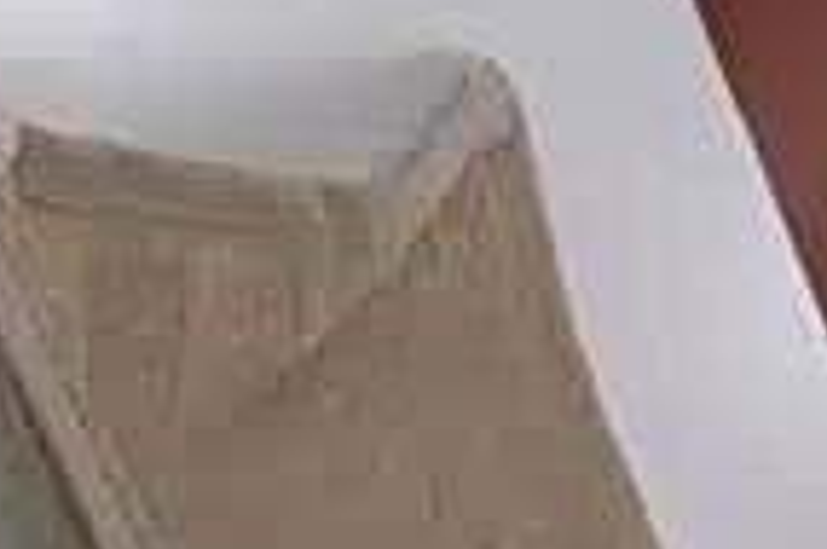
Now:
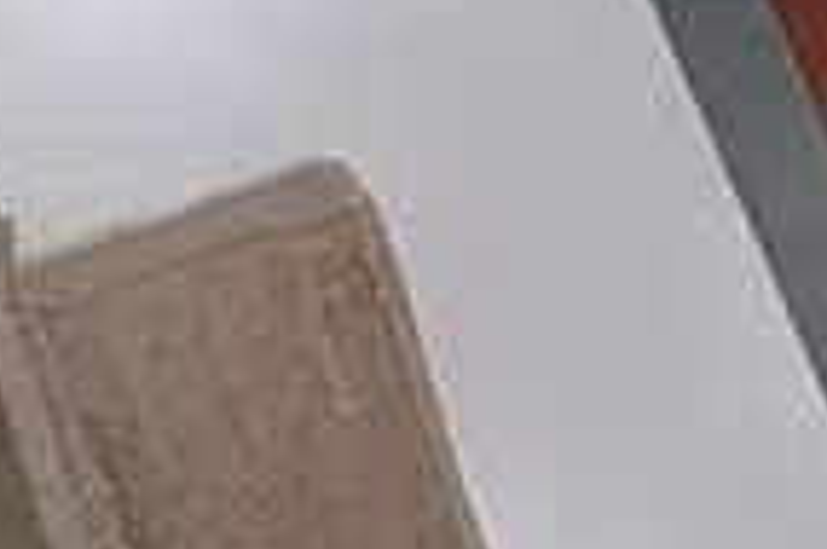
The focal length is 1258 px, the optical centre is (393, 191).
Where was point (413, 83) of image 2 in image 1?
[533, 64]
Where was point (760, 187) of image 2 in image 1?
hidden
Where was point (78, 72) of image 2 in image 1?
[304, 48]
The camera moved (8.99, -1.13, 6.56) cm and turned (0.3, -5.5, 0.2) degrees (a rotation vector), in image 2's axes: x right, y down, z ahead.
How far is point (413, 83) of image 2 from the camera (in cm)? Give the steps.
Match in image 1: (533, 64)
Lens distortion: small
With the camera's turn undone = (533, 64) rotated by (-0.3, 5.5, -0.2) degrees = (656, 68)
Parallax in x = 656 - 413 = 243 px
Pixels from centre = 656 - 393 = 263 px
Depth = (focal length * move right - pixels from centre * move ahead) / parallax = (1258 * 8.99 - 263 * 6.56) / 243 = (11309.42 - 1725.28) / 243 = 9584.14 / 243 = 39.4 cm
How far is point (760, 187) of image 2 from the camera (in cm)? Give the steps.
Match in image 1: hidden, so can't triangulate
Estimated depth ~ 197.2 cm
